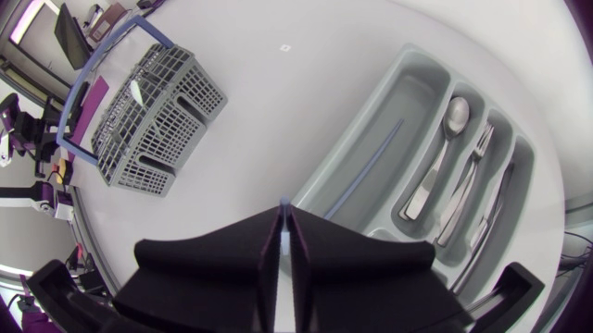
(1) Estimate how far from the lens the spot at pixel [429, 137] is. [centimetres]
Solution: 20.1 centimetres.
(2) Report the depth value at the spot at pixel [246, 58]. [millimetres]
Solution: 369 millimetres.
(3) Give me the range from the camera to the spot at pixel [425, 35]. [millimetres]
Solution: 301 millimetres.
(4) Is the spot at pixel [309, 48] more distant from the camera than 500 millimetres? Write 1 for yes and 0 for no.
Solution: 0
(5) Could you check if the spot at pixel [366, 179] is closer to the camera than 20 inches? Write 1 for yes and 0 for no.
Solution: 1
